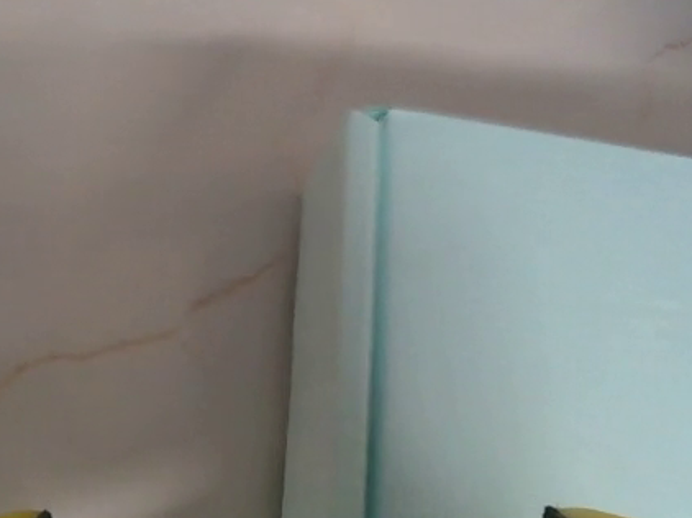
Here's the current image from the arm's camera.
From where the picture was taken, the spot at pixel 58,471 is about 4.7 inches away.
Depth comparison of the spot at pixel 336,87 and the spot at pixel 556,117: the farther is the spot at pixel 556,117.
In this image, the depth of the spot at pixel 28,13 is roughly 5.3 inches.
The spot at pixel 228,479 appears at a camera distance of 5.4 inches.
